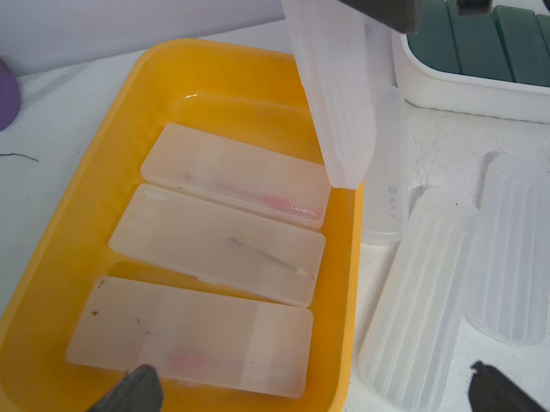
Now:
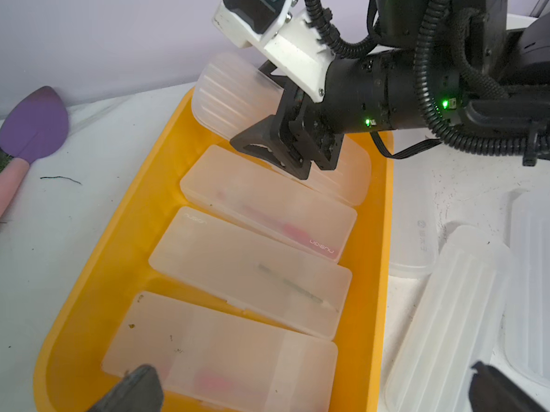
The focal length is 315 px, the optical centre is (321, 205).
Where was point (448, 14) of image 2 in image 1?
moved
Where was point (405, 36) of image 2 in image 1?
moved
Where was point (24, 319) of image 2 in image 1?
out of view
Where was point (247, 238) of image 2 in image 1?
[217, 213]
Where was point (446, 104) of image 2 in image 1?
moved
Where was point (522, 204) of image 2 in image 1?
[503, 169]
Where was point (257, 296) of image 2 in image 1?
[228, 272]
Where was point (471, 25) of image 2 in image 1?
moved
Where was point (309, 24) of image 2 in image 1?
moved
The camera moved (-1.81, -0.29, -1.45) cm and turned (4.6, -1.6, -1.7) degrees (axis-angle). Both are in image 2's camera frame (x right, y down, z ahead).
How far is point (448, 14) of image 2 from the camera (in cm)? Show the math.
Same point in image 1: it moved, so can't triangulate
Depth ≈ 17.3 cm
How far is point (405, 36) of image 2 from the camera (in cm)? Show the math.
Same point in image 1: it moved, so can't triangulate
Depth ≈ 18.5 cm
